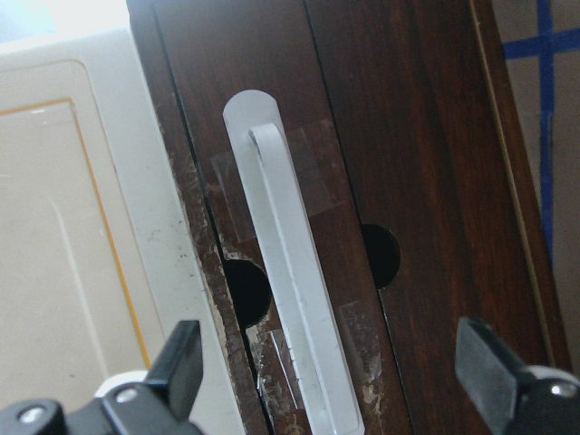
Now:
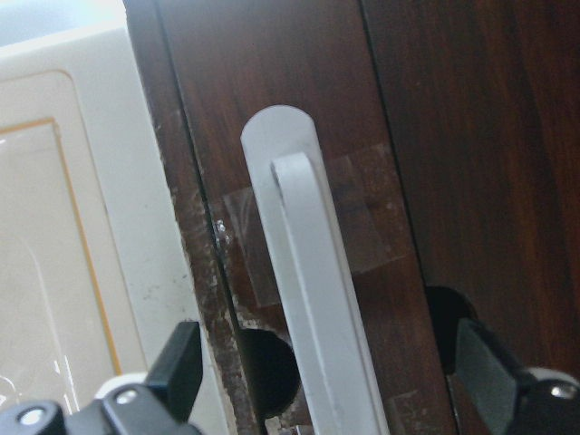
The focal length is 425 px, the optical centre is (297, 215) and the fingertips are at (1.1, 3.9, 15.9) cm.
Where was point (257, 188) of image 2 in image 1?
[236, 152]
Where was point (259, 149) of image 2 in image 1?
[237, 123]
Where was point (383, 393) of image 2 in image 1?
[333, 304]
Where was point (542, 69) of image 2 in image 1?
[437, 65]
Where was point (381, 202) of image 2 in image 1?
[327, 162]
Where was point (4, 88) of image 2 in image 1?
[27, 73]
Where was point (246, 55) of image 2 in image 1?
[224, 52]
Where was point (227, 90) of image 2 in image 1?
[210, 77]
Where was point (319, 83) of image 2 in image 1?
[279, 74]
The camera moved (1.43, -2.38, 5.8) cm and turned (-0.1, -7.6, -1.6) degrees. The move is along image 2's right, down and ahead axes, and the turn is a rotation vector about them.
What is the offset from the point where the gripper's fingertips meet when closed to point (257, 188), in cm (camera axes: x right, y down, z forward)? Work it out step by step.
In image 1: (236, 152)
Lens distortion: small
Without the rotation = (236, 152) rotated by (0.1, 7.6, 1.6) degrees = (295, 151)
Disparity in x = 295 - 257 = 38 px
Pixels from centre = 295 - 297 = -2 px
Depth = (focal length * move right - pixels from centre * move ahead) / disparity = (425 * 1.43 - (-2) * 5.8) / 38 = (607.75 - (-11.6)) / 38 = 619.35 / 38 = 16.3 cm
Right of the camera = (x - centre x) * depth / focal length = (257 - 297) * 16.3 / 425 = -1.5 cm
Down from the camera = (y - centre y) * depth / focal length = (188 - 215) * 16.3 / 425 = -1.0 cm
Offset = (right, down, depth) - fingertips = (-1.5, -1.0, 16.3) - (1.1, 3.9, 15.9) = (-2.6, -4.9, 0.4) cm
Would closing now pinch that exact spot? no
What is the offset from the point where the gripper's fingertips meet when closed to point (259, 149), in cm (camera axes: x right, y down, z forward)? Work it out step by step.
In image 1: (237, 123)
Lens distortion: small
Without the rotation = (237, 123) rotated by (0.1, 7.6, 1.6) degrees = (296, 122)
Disparity in x = 296 - 259 = 37 px
Pixels from centre = 296 - 297 = -1 px
Depth = (focal length * move right - pixels from centre * move ahead) / disparity = (425 * 1.43 - (-1) * 5.8) / 37 = (607.75 - (-5.8)) / 37 = 613.55 / 37 = 16.6 cm
Right of the camera = (x - centre x) * depth / focal length = (259 - 297) * 16.6 / 425 = -1.5 cm
Down from the camera = (y - centre y) * depth / focal length = (149 - 215) * 16.6 / 425 = -2.6 cm
Offset = (right, down, depth) - fingertips = (-1.5, -2.6, 16.6) - (1.1, 3.9, 15.9) = (-2.6, -6.5, 0.7) cm
Would closing now pinch that exact spot? no
